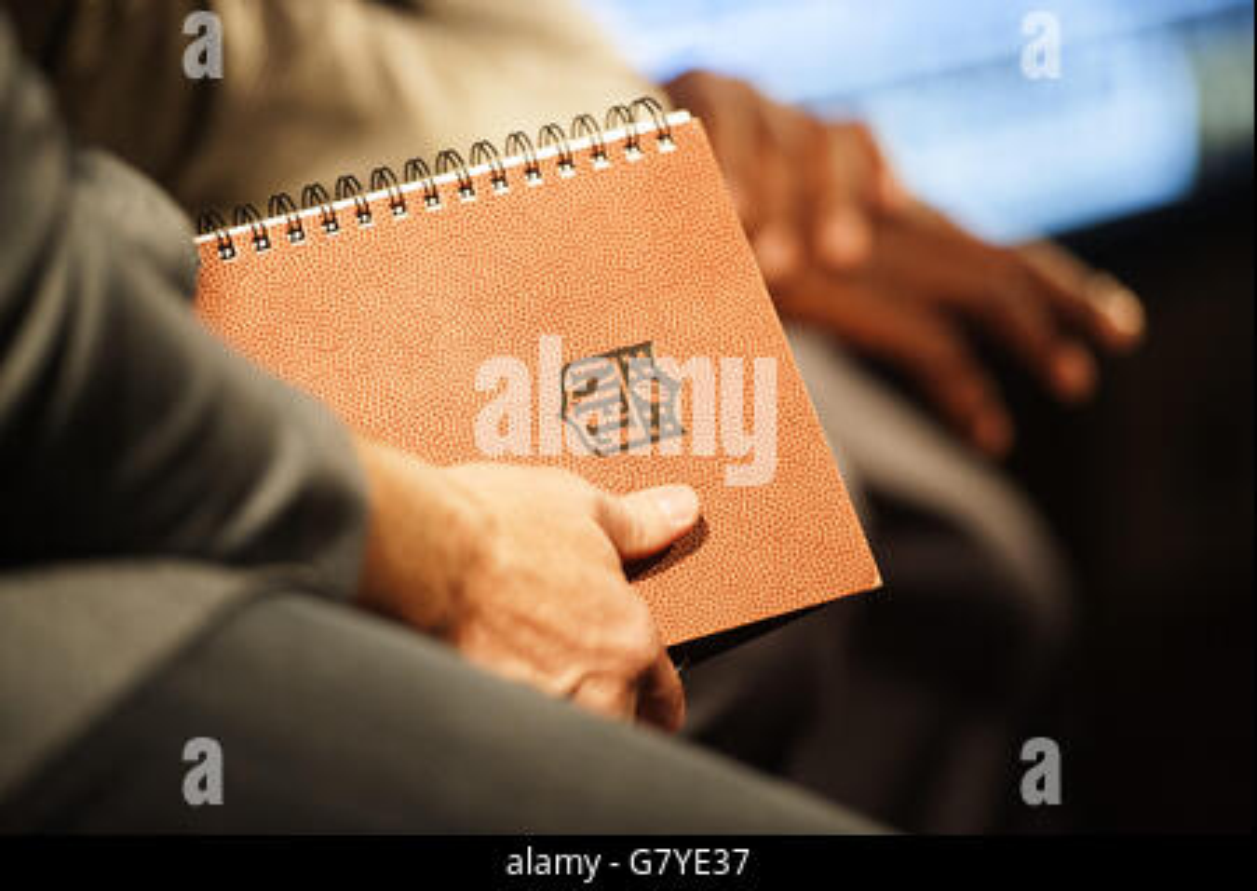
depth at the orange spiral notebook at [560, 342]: 596 mm
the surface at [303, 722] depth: 478 mm
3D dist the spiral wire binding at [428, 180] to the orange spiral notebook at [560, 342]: 63 mm
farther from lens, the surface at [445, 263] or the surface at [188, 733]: the surface at [445, 263]
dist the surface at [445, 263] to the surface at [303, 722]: 171 mm
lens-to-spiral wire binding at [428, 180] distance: 600 mm
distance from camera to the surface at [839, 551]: 592 mm
